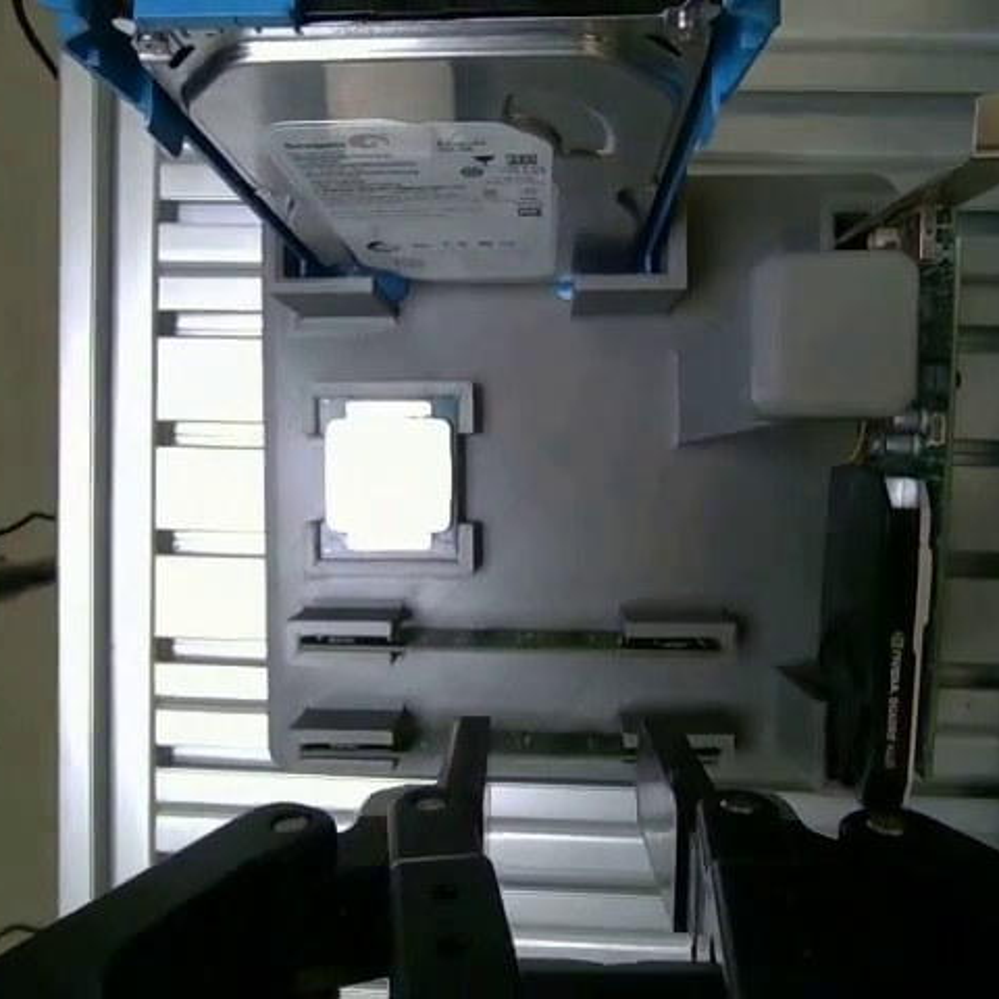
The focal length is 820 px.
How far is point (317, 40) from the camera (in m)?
0.134
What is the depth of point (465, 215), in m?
0.210
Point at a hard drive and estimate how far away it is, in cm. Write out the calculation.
Pixel: (510, 140)
Endpoints: (163, 140), (704, 140)
Apparent size = 704 − 163 = 541 px
Physical size ≈ 10.8 cm
Distance from the camera = focal length × physical size / apparent size = 820 × 10.8 / 541 = 16.4 cm
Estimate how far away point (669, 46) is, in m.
0.137
